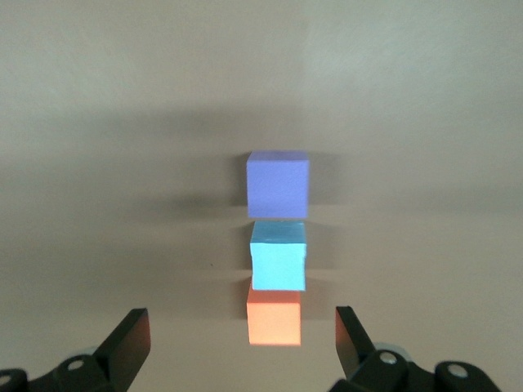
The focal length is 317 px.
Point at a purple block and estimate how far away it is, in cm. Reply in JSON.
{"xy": [278, 184], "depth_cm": 31.1}
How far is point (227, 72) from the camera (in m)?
0.333
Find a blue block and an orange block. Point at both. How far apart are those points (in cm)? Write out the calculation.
Blue block: pixel (278, 255), depth ~ 33.9 cm
Orange block: pixel (274, 322), depth ~ 36.8 cm
Difference across the image ~ 8.4 cm
Depth difference = 36.8 - 33.9 = 2.9 cm
Distance = sqrt(difference across the image**2 + depth difference**2) = sqrt(8.4**2 + 2.9**2) = 8.9 cm
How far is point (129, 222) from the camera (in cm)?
40.2
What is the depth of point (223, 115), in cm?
34.8
